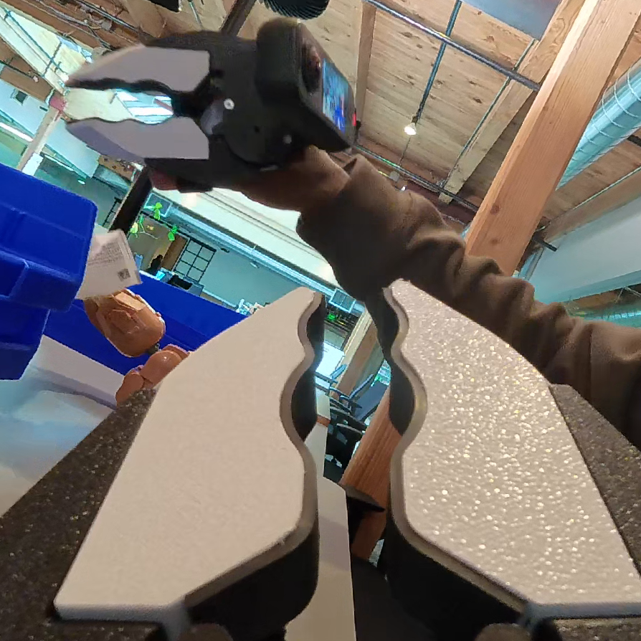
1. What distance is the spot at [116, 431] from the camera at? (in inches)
3.5
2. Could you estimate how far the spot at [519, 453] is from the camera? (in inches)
3.2
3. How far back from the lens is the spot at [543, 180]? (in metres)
1.856
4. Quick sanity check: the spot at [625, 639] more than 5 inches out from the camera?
No.
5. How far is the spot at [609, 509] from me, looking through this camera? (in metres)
0.071
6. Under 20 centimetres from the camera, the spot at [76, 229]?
No.
